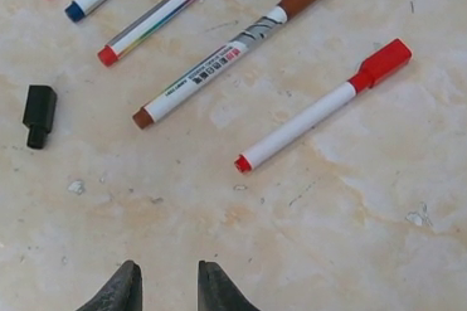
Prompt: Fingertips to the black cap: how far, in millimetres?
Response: around 149 mm

